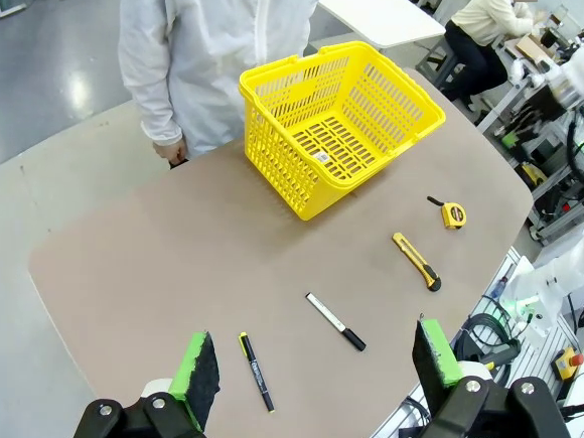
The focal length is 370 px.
Q: between the surface at column 116, row 156 and the marker located at column 334, row 320 which is further from camera
Use a full sentence.
A: From the camera's viewpoint, the farther of the surface at column 116, row 156 and the marker located at column 334, row 320 is the surface at column 116, row 156.
Q: What's the z-distance of the surface at column 99, row 153 from the camera in meters? Use a full sentence.
A: In this image, the depth of the surface at column 99, row 153 is roughly 1.64 metres.
Q: Hey, which is nearer the camera, the surface at column 128, row 56 or the surface at column 81, row 334? Use a full sentence.
A: Of the two, the surface at column 128, row 56 and the surface at column 81, row 334, the one nearest the camera is the surface at column 81, row 334.
Q: Please tell me the depth of the surface at column 506, row 17 as seen from the camera. I need it in meters. Use a full sentence.
A: The camera sees the surface at column 506, row 17 at a depth of 1.78 metres.
